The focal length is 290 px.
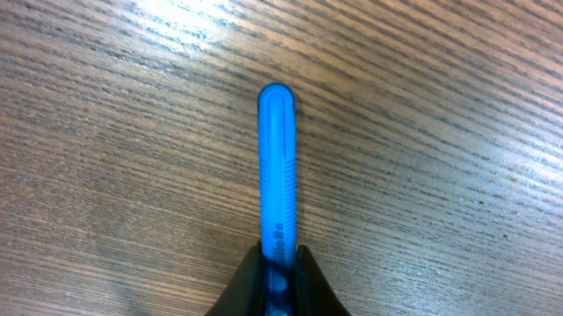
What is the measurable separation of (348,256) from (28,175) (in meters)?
0.109

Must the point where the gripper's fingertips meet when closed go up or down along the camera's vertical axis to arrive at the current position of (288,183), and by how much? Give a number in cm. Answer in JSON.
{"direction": "up", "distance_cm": 2.7}

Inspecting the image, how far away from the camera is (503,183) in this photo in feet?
0.308

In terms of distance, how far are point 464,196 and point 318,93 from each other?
0.201ft

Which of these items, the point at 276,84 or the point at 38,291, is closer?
the point at 276,84

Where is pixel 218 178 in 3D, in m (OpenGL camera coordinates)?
(-0.020, -0.006, -0.091)

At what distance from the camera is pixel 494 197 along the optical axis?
96 millimetres

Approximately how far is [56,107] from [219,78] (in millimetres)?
49

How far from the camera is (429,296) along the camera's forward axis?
0.110 metres

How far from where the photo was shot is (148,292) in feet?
0.350

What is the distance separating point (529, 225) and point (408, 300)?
0.051 meters

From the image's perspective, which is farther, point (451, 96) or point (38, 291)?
point (38, 291)

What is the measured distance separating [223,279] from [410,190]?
0.242ft

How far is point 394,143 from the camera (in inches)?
3.48

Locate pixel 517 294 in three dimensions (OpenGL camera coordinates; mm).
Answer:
(93, -53, -111)

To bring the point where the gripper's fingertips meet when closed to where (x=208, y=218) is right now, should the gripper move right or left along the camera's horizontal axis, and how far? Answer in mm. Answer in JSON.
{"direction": "left", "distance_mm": 24}

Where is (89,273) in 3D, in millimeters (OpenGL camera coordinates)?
(-70, -42, -103)

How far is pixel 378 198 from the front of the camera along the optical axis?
0.312 feet

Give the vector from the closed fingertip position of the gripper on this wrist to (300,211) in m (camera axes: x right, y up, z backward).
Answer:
(0.007, 0.016, -0.001)

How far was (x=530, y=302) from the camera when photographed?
0.113 metres

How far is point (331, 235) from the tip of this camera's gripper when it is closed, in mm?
20

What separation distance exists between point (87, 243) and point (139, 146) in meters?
0.043

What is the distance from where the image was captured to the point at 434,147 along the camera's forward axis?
0.293 ft

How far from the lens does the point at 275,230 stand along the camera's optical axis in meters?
0.084
